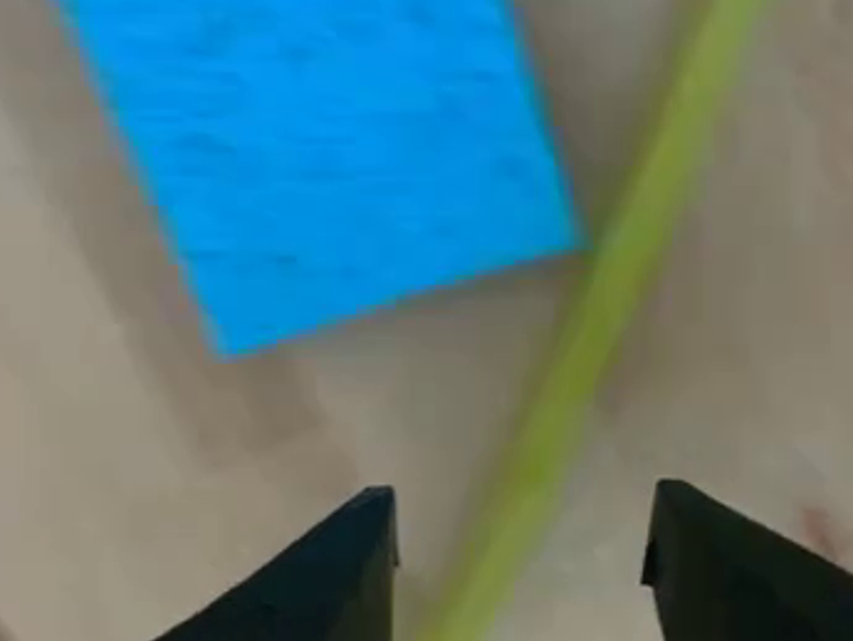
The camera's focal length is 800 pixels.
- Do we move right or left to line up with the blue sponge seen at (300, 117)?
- Left, that's it.
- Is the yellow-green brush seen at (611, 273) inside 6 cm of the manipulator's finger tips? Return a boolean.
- true
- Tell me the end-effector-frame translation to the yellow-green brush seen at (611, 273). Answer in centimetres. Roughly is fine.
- The fingertips will meet the yellow-green brush seen at (611, 273) after a gripper-frame move of 2 cm right, 3 cm up and 3 cm forward.
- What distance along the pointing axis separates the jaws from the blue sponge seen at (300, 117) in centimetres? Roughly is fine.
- The blue sponge seen at (300, 117) is 3 cm ahead.
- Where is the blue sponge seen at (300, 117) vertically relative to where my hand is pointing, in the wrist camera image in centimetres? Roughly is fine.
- The blue sponge seen at (300, 117) is 5 cm up.
